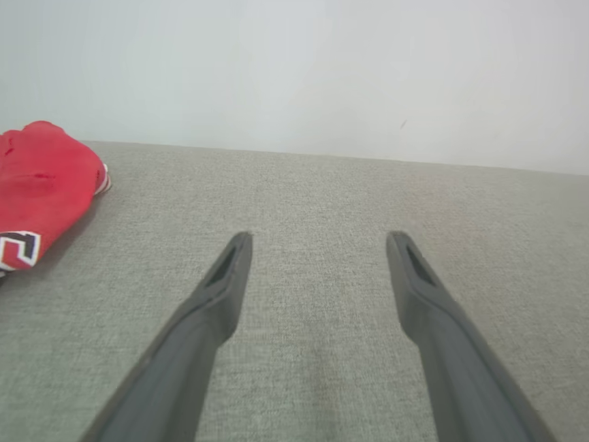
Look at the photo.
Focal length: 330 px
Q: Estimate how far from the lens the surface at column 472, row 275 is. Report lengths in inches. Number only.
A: 8.5
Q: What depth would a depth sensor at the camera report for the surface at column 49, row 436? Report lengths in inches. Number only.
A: 4.9
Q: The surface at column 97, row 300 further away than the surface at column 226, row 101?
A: no
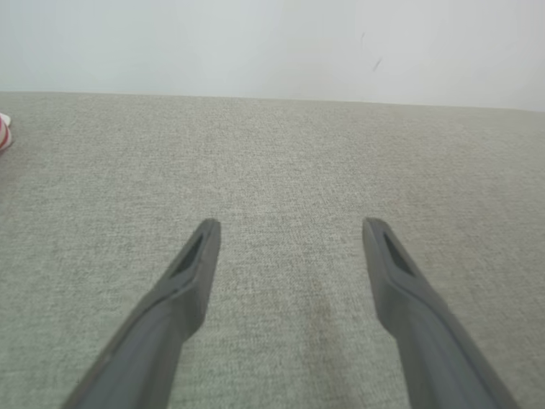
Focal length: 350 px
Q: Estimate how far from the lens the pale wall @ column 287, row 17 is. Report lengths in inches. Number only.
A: 17.2
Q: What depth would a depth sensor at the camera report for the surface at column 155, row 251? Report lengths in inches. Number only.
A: 5.8
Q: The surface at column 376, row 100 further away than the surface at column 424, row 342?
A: yes
